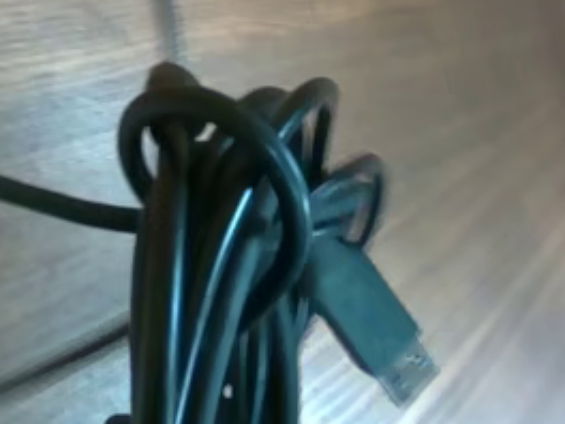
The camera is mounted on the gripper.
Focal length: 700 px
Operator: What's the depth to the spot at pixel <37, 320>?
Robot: 22.3 cm
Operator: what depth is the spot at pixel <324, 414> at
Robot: 35.2 cm
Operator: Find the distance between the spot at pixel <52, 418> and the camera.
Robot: 22.5 cm
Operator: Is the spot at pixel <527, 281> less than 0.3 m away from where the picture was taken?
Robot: nope
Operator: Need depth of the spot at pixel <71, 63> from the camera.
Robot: 24.1 cm
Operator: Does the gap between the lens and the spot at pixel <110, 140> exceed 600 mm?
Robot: nope
